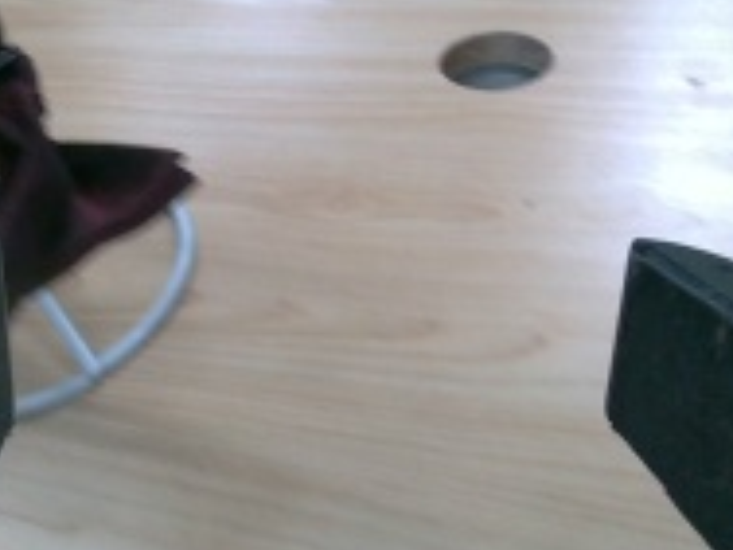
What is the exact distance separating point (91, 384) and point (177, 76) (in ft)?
0.631

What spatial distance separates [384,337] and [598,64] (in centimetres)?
17.5

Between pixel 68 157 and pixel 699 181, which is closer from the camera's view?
pixel 68 157

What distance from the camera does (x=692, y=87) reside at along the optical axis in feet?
1.177

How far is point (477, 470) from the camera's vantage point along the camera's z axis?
24.2cm

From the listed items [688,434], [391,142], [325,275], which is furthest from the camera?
[391,142]

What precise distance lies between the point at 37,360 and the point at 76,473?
5.1 cm

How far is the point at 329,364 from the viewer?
272 millimetres

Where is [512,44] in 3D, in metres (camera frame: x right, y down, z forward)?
(0.065, -0.105, 0.396)

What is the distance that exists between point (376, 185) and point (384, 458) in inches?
4.83

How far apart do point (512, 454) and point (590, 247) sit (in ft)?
0.287

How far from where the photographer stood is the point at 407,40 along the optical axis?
409 mm

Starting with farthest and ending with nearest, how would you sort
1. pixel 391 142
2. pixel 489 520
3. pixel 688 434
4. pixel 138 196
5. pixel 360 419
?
pixel 391 142
pixel 360 419
pixel 489 520
pixel 138 196
pixel 688 434

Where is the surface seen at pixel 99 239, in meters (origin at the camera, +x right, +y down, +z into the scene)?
(-0.058, -0.008, 0.178)

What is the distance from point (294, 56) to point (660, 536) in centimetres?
27.3

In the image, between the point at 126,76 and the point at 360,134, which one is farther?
the point at 126,76

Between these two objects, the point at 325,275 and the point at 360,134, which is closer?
the point at 325,275

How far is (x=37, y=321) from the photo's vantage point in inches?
11.63

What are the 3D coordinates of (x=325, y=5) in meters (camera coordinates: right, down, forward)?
(-0.022, -0.141, 0.442)

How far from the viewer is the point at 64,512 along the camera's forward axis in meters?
0.240

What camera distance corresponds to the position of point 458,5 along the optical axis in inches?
16.78

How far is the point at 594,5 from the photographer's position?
0.414 metres

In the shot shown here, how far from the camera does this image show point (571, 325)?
27.6 cm
